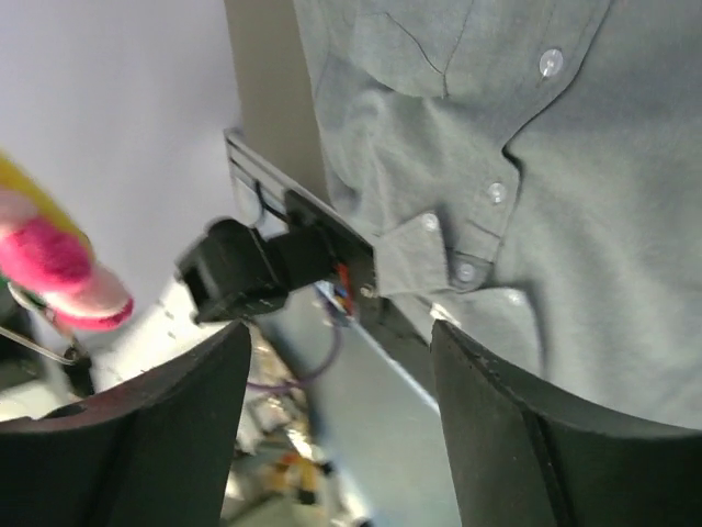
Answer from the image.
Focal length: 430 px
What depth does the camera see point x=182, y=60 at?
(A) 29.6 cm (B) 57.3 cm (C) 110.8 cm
(B) 57.3 cm
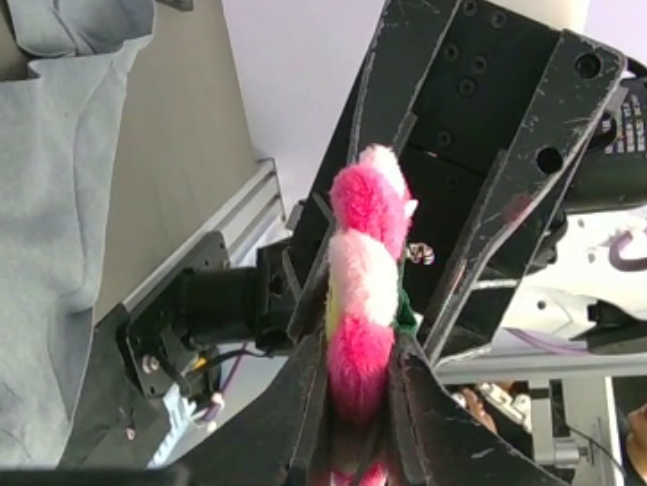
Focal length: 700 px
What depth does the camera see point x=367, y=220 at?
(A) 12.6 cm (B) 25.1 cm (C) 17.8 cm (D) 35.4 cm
(A) 12.6 cm
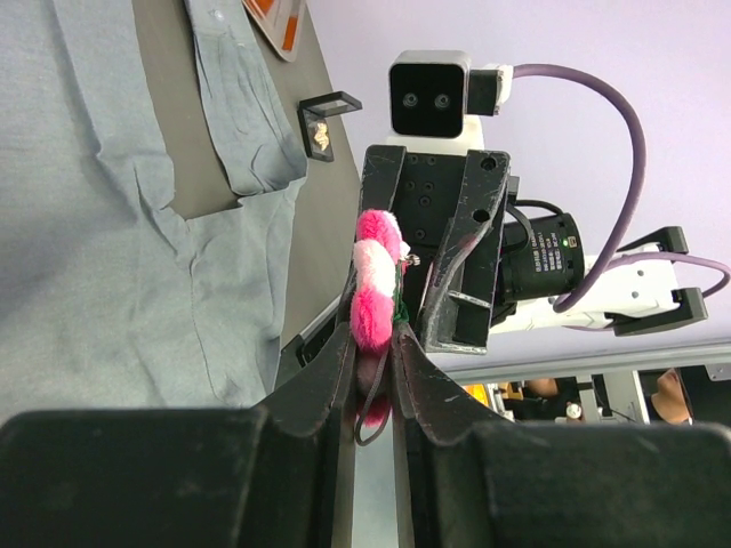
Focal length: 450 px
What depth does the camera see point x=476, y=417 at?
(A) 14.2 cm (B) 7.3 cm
(B) 7.3 cm
